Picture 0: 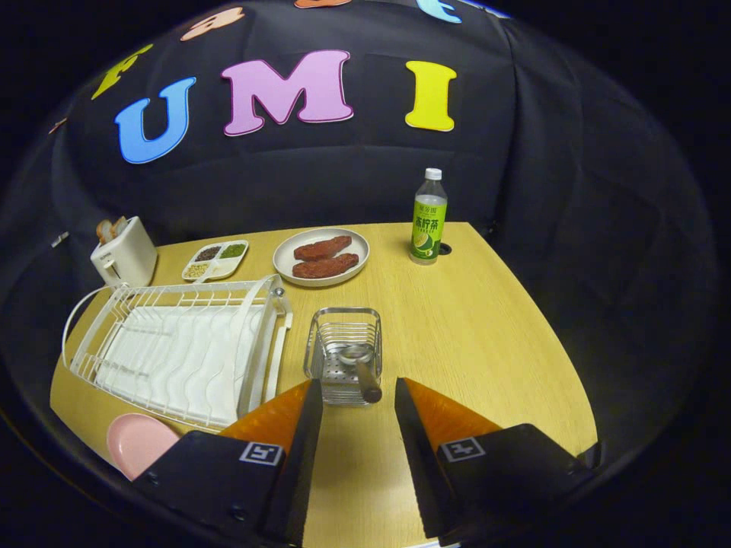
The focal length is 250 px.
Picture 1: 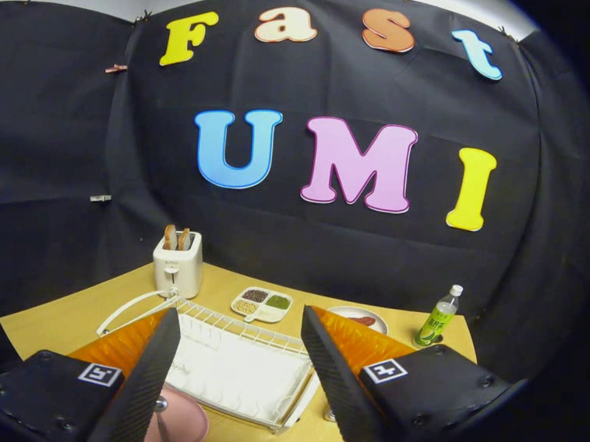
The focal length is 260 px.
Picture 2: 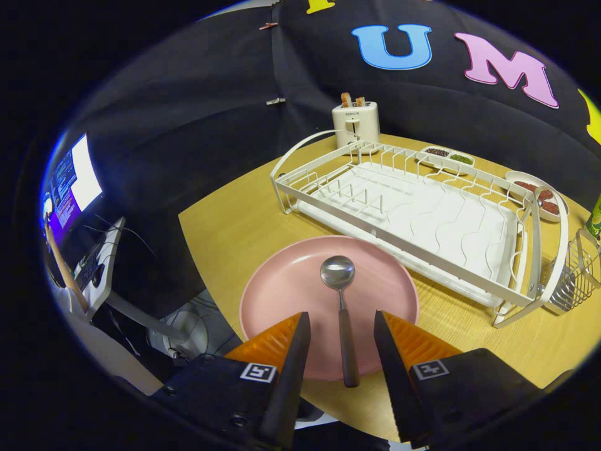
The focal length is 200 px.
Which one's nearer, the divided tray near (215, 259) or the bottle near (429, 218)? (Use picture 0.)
bottle
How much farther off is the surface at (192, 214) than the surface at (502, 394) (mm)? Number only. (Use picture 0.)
368
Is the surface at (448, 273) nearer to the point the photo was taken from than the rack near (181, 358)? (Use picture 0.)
no
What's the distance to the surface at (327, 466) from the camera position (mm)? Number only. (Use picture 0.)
187
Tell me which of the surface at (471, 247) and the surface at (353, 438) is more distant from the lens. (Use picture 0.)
surface at (471, 247)
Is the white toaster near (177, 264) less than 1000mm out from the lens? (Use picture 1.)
yes
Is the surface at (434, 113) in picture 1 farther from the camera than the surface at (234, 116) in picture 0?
yes
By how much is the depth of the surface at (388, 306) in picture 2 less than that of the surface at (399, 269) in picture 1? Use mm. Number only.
608
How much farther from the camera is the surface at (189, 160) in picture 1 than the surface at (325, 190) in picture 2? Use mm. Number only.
465
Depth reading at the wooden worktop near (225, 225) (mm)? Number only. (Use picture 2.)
409
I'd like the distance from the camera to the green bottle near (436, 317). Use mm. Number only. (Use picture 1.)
507
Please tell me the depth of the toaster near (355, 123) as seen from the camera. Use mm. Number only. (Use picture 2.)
440
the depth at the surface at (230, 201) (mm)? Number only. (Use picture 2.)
489
